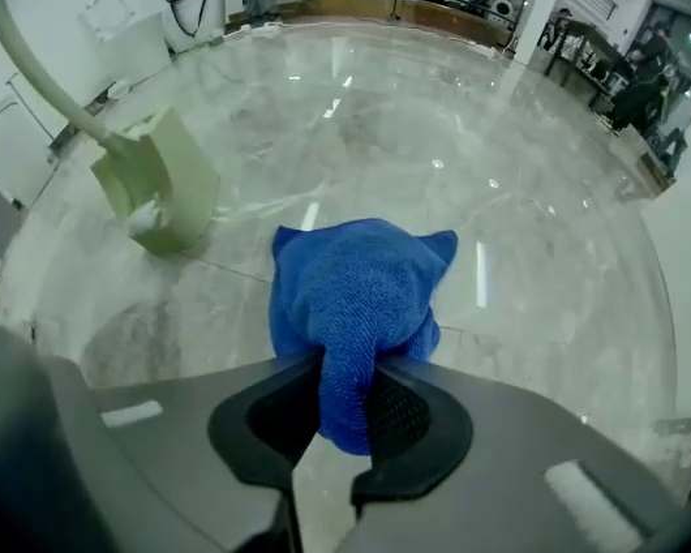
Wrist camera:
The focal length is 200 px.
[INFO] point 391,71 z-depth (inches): 13.1
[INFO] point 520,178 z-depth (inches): 8.7
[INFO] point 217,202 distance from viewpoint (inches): 7.9
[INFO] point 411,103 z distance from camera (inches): 10.8
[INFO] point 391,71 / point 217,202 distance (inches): 20.3
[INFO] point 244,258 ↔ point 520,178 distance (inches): 15.4
